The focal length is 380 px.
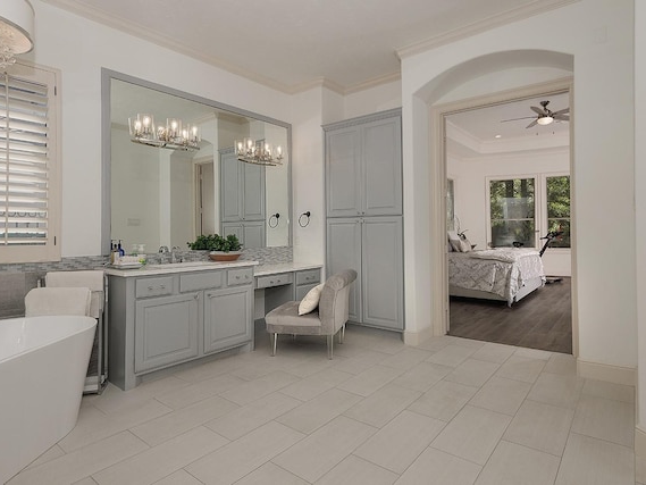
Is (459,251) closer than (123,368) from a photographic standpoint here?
No

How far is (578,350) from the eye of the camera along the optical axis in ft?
10.9

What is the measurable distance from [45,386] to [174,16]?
9.85 ft

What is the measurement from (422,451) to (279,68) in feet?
13.3

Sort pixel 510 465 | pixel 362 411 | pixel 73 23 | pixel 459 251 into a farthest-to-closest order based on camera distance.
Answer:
pixel 459 251, pixel 73 23, pixel 362 411, pixel 510 465

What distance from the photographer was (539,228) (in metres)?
8.85

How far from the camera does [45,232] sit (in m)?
2.98

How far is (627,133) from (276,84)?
366 centimetres

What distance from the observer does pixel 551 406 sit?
102 inches

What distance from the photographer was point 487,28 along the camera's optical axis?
138 inches

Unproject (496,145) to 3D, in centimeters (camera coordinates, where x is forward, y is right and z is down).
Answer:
(894, 407, -226)

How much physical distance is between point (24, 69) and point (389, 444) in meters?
3.60

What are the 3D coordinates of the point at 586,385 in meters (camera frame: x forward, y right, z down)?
(2.91, 2.02, 1.10)

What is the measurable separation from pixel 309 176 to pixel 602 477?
3977mm

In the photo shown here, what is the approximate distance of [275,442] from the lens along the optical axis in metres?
2.18

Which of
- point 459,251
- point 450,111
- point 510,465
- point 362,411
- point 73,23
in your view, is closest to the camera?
point 510,465

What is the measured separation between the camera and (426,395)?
9.12ft

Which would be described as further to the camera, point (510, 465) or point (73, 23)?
point (73, 23)

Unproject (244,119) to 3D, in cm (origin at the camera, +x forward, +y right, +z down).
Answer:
(447, -91, -142)

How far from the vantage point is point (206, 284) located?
3.44 metres

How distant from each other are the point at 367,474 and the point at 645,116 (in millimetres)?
2265

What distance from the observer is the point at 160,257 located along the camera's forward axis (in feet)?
12.0
